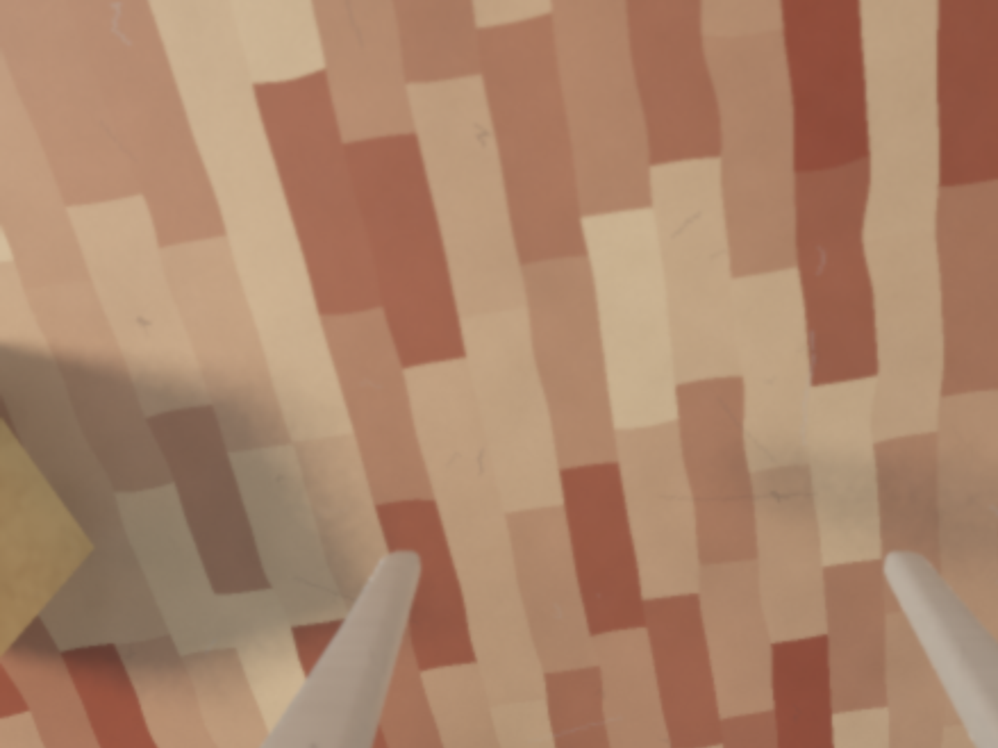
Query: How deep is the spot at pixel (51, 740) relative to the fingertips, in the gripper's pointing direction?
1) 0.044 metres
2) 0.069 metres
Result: 1
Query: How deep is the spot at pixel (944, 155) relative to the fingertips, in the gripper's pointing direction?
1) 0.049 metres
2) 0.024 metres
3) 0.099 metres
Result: 1
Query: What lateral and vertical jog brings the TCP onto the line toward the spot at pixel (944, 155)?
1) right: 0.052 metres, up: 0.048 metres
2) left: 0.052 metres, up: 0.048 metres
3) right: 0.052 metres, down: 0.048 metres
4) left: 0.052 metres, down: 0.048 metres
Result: 1
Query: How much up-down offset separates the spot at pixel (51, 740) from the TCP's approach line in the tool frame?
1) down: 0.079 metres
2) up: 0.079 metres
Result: 1
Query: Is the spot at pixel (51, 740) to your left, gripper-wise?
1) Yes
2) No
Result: 1
